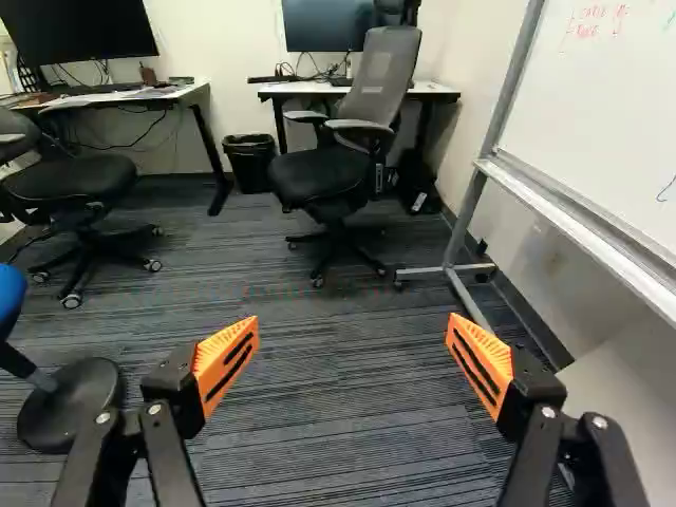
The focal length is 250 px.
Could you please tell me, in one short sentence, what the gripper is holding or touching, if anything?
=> The gripper is open and isn't holding or touching anything.
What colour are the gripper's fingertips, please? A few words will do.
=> Bright orange with black slots
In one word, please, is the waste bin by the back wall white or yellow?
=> Black
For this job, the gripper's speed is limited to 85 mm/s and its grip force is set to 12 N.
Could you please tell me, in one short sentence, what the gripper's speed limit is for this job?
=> The gripper's speed limit is 85 mm/s.
What is the distance between the black bin at [249, 161] and the dark striped carpet at [339, 424], measured point to point?
=> 1939mm.
